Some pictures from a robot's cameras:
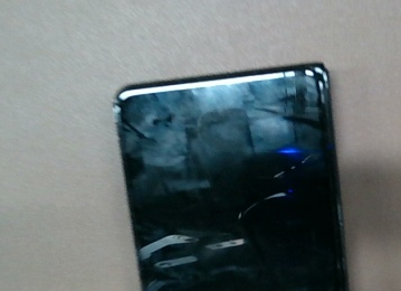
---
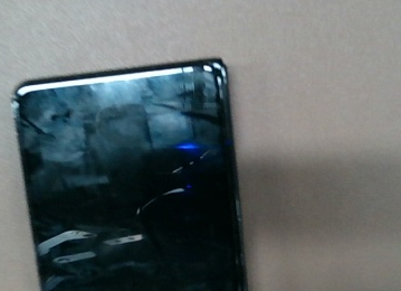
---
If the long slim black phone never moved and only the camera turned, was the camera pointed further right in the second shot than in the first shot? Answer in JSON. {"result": "yes"}
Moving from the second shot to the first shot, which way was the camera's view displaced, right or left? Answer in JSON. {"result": "left"}
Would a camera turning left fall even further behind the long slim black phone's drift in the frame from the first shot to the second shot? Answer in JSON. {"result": "no"}
